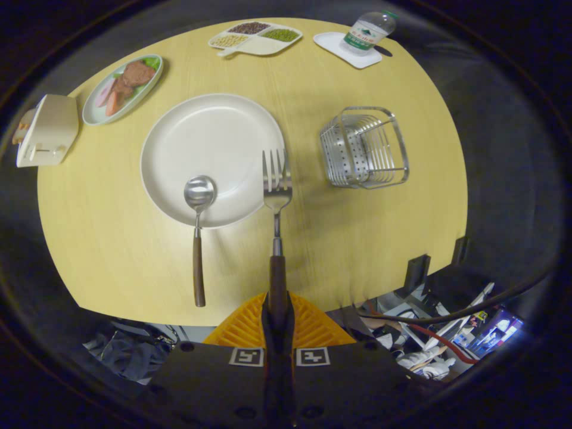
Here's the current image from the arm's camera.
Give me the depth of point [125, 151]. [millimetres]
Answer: 236
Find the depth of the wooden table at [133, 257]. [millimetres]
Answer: 270
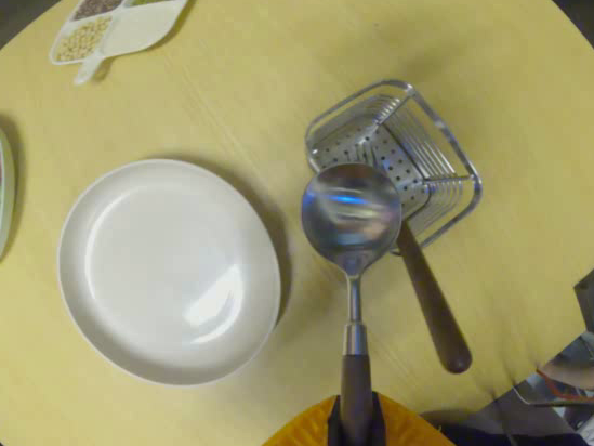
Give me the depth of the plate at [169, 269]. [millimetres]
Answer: 293
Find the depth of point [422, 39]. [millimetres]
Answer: 288
